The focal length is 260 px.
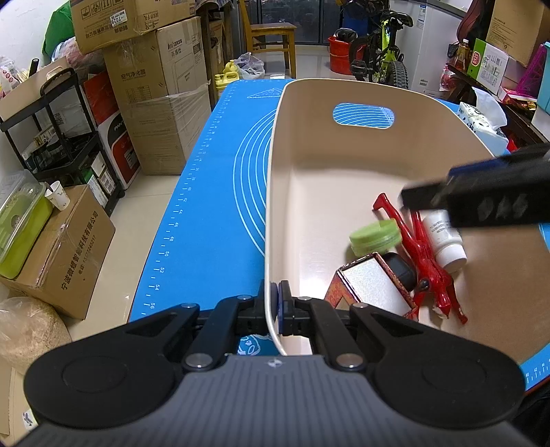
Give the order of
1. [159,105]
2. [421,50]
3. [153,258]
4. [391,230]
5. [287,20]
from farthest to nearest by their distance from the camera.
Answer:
[287,20]
[421,50]
[159,105]
[153,258]
[391,230]

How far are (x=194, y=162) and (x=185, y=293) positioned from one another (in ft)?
0.66

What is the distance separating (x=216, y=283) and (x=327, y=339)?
0.18m

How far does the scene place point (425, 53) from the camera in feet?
3.37

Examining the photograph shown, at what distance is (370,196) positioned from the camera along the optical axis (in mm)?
294

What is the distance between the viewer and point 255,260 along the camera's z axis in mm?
242

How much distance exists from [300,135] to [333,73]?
1999 mm

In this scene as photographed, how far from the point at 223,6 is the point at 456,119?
1652 millimetres

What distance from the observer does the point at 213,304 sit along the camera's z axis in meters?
0.21

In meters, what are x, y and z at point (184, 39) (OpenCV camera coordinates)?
(-0.342, -0.684, 0.720)

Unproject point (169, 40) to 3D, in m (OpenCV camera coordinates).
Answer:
(-0.355, -0.608, 0.633)

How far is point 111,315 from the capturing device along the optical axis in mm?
620

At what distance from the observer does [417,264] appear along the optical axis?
21.1cm

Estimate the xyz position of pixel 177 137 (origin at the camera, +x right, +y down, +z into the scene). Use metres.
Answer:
(-0.372, -0.328, 0.869)

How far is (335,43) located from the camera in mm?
1638

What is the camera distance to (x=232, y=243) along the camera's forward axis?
25.6cm

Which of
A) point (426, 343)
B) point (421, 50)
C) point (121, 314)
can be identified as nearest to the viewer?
point (426, 343)

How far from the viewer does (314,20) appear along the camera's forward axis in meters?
2.25

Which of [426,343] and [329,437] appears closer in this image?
[329,437]

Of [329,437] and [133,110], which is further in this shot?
[133,110]

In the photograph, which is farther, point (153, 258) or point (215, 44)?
point (215, 44)

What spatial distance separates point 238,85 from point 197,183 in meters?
0.35

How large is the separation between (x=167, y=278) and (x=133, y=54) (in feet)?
2.61
